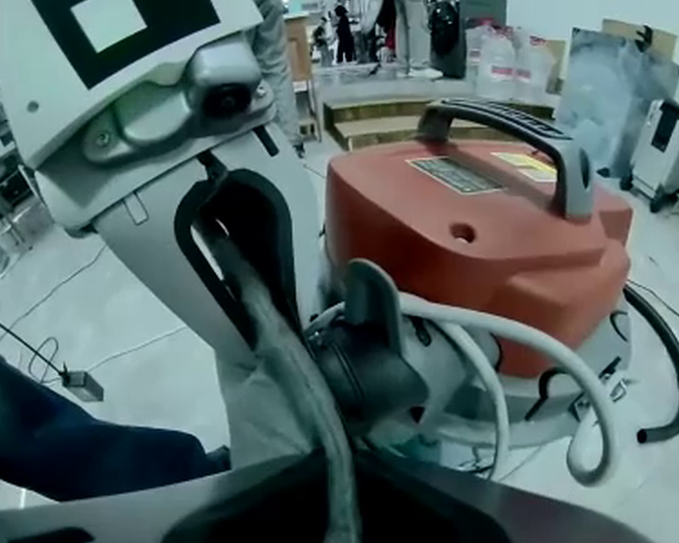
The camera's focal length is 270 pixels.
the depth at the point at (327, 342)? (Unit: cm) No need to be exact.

13

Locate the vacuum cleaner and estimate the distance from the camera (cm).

(483, 244), 11 centimetres

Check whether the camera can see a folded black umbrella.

no

